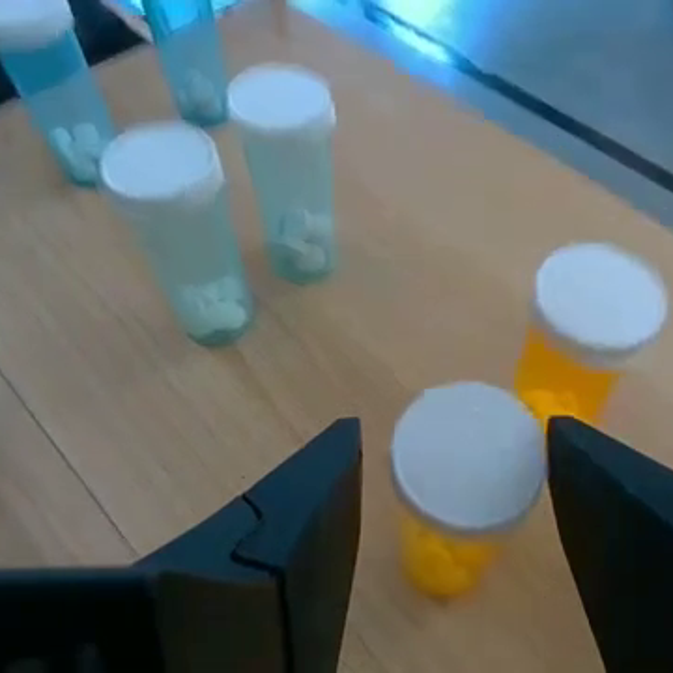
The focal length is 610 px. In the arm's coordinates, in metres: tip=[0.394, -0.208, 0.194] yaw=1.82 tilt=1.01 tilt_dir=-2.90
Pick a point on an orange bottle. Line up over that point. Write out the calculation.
Orange bottle: pixel (464, 466)
Where the gripper would land: (465, 441)
Error right in the image ≈ -0.002 m
Error up in the image ≈ -0.009 m
Image right, in the arm's axes = (cos(yaw), sin(yaw)) = (cos(1.82), sin(1.82)) = (-0.247, 0.969)
Image up, in the arm's axes = (-sin(yaw), cos(yaw)) = (-0.969, -0.247)
Move = error right × image right + error up × image up = -0.002 × (-0.247, 0.969) + (-0.009) × (-0.969, -0.247) = (0.009, 0.000) m
Goal = tip + move = (0.394, -0.208) + (0.009, 0.000) = (0.403, -0.208) m
Length of the move = √(0.009² + 0.000²) = 0.009 m
Lined up before moving (within 0.02 m)? 0.009 < 0.02, so yes
